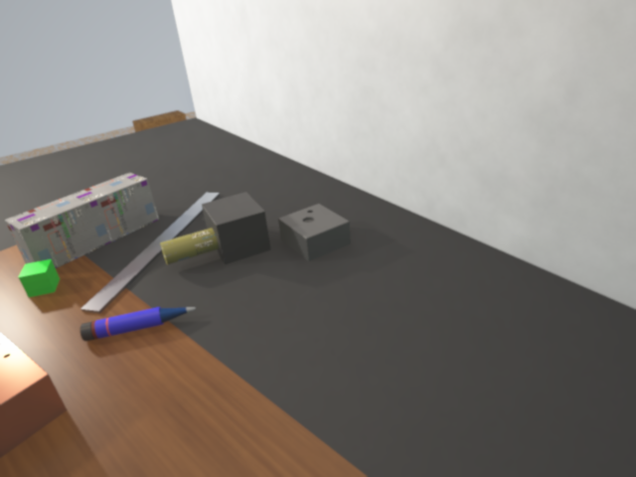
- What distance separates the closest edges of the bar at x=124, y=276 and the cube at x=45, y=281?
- around 56 mm
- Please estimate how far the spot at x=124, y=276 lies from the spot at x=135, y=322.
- around 102 mm
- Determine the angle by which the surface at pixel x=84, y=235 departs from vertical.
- around 0 degrees
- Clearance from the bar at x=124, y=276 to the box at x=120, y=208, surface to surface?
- around 31 mm
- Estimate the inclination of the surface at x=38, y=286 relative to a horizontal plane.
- around 90 degrees
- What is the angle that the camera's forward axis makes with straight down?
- around 60 degrees
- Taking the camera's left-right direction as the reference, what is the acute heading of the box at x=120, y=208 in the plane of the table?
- around 50 degrees
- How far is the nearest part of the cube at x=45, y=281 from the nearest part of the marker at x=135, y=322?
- around 101 mm
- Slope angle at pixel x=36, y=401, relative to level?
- around 90 degrees
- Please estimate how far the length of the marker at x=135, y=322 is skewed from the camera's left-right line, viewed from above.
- around 14 degrees
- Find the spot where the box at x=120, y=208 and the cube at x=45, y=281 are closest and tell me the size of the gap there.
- around 16 mm
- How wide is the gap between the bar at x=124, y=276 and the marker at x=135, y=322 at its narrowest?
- around 28 mm
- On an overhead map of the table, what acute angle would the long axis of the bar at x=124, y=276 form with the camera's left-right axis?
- around 75 degrees
